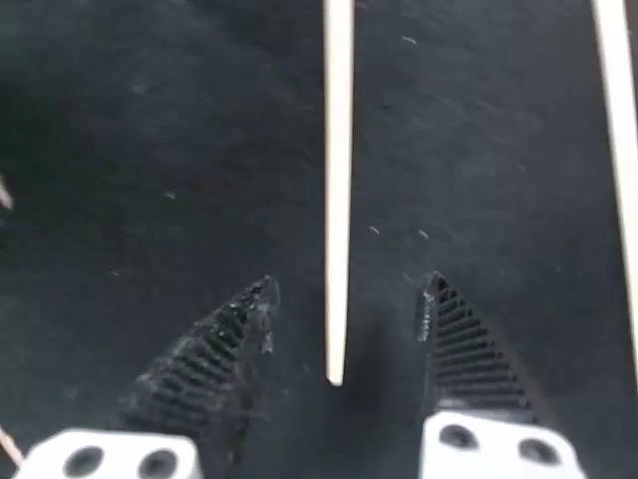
Input: Estimate depth: the single pale wooden chopstick at 339,190.
(A) 52.3 cm
(B) 15.0 cm
(C) 8.0 cm
(D) 28.0 cm
Output: (B)
Input: distance the point at 318,198 and the single pale wooden chopstick at 339,190
Output: 0.7 cm
Input: So how far is the point at 444,184 from the point at 493,220?
(A) 1.0 cm
(B) 2.1 cm
(C) 4.4 cm
(D) 9.2 cm
Output: (B)
Input: If I'm looking through this camera, how far away is the point at 215,170?
(A) 7.0 cm
(B) 14.8 cm
(C) 31.3 cm
Output: (B)
Input: I want to know how far the point at 318,198 is from the camera.
(A) 15.0 cm
(B) 74.4 cm
(C) 43.7 cm
(D) 25.6 cm
Output: (A)
Input: Work out how far the point at 493,220 is from the camera's viewpoint.
(A) 5.4 cm
(B) 7.6 cm
(C) 15.4 cm
(D) 10.8 cm
Output: (C)
